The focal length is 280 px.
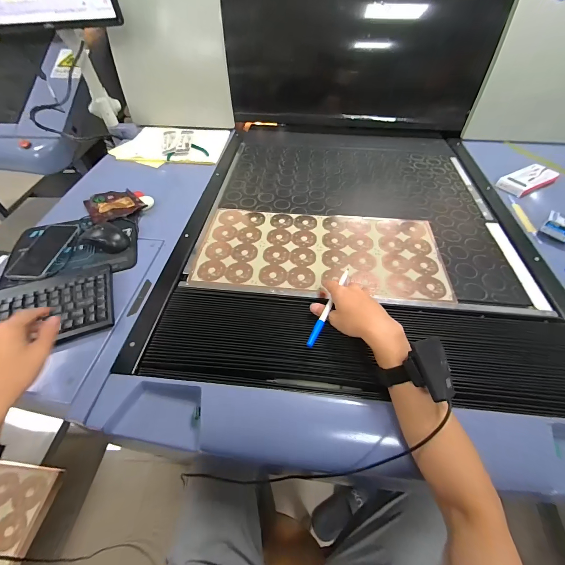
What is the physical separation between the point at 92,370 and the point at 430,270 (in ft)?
2.082

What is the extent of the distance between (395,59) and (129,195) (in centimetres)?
167.8

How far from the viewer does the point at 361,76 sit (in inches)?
67.77

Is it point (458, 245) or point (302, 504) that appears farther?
point (302, 504)

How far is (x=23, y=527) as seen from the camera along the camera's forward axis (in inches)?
20.58

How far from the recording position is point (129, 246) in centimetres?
62.7

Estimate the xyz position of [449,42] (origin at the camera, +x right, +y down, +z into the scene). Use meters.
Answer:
(0.811, -1.168, 1.379)

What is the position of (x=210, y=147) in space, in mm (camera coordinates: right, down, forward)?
(-235, -442, 925)

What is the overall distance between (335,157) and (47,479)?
1.057 m

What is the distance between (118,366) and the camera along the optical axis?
0.444 meters

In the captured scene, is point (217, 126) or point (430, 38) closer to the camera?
point (217, 126)

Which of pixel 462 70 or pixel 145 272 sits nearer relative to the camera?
pixel 145 272

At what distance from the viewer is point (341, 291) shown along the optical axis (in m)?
0.448

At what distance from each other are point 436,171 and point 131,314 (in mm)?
874

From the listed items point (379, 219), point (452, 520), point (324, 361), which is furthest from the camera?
point (379, 219)

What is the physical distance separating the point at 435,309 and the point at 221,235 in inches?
18.53

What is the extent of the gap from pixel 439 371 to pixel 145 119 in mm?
1177

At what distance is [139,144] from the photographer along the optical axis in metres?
0.921

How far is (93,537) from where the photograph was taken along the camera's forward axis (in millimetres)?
1084

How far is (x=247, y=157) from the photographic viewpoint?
0.894 m

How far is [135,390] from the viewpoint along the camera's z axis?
1.417 ft

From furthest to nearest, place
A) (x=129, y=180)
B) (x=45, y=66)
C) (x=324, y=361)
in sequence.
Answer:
(x=45, y=66) > (x=129, y=180) > (x=324, y=361)

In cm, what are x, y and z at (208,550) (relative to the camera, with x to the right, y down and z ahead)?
(-12.4, 44.6, 47.2)
